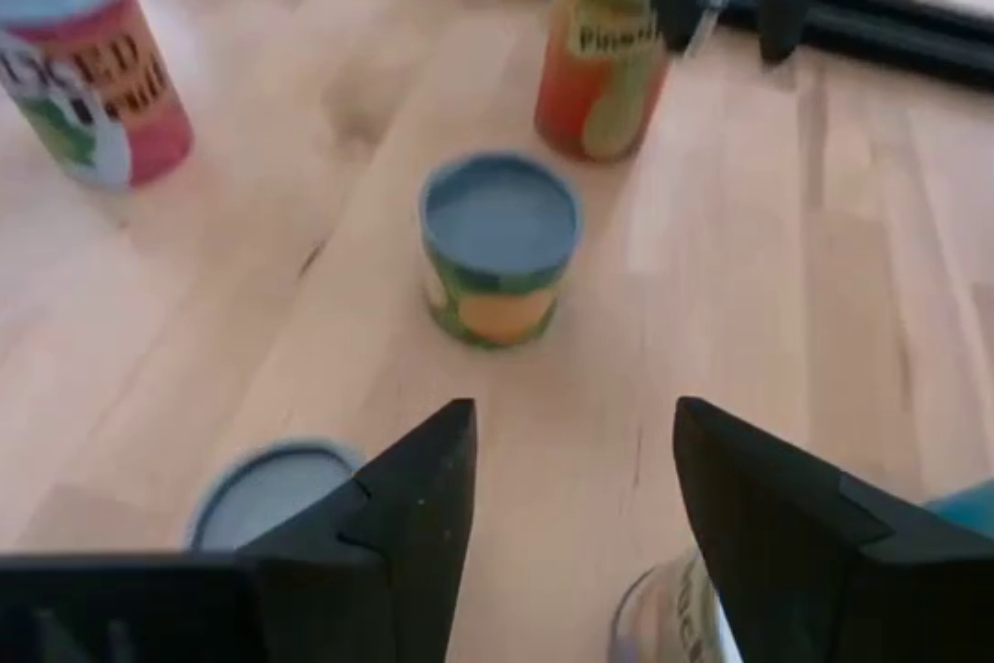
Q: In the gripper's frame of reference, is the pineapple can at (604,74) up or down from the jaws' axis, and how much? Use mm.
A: Shift 70 millimeters up.
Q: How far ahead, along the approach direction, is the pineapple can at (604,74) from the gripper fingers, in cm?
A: 21.8 centimeters more.
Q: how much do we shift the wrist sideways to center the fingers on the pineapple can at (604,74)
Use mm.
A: Roughly 25 millimeters right.
